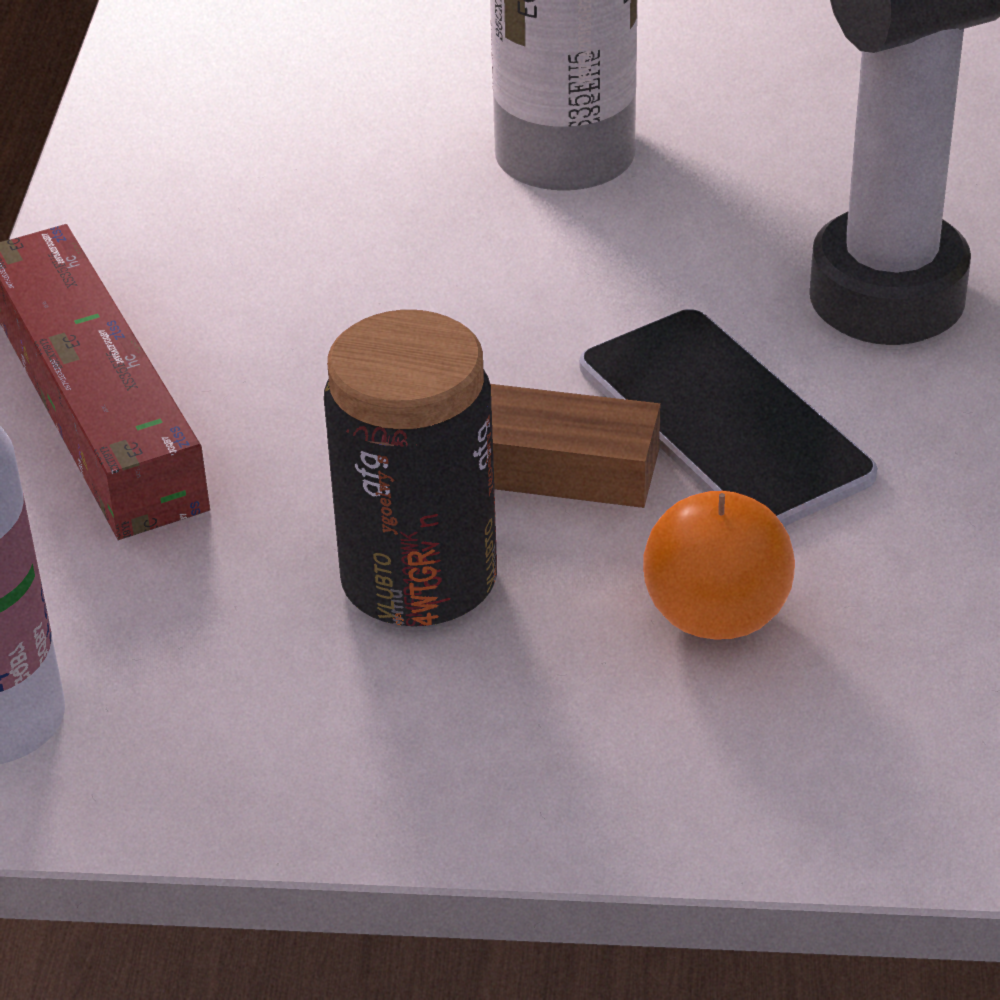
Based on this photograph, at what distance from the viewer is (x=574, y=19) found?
1247 mm

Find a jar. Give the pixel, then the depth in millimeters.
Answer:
(411, 467), 1005 millimeters

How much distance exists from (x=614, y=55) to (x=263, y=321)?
0.227 metres

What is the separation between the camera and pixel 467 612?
107.0cm

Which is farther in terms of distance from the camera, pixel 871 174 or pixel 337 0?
pixel 337 0

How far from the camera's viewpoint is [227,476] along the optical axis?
1.150m

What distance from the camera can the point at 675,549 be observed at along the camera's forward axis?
1.031 m

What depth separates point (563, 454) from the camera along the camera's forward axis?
3.659 feet

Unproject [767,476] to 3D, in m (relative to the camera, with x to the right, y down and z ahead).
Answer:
(0.121, -0.011, 1.128)

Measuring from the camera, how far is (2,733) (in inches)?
39.69

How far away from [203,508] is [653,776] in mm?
256

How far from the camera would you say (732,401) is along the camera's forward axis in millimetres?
1168

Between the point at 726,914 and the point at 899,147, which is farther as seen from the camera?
the point at 899,147

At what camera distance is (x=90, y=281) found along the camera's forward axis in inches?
47.16

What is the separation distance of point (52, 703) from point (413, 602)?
15.6 centimetres

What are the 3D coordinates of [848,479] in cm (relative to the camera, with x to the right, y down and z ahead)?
(15.8, -0.9, 112.5)

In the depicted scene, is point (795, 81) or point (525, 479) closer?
point (525, 479)

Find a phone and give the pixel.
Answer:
[730,416]

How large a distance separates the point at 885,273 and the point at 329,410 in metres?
0.321
